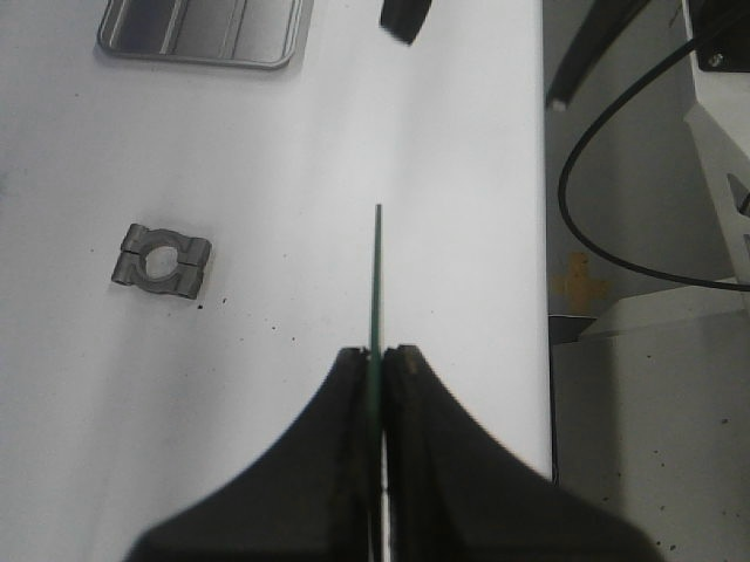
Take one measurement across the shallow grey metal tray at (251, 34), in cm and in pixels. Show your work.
True size ~ 14.4 cm
Edge pixels: (99, 34), (297, 34)
Size in the image = 297 - 99 = 198 px
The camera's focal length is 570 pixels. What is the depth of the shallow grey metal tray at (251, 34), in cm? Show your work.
Distance = focal length * true size / size in the image = 570 * 14.4 / 198 = 41.5 cm
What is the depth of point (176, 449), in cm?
32.6
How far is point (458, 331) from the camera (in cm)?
34.8
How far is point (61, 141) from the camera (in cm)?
40.2
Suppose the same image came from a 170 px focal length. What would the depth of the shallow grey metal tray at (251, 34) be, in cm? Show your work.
Distance = focal length * true size / size in the image = 170 * 14.4 / 198 = 12.4 cm
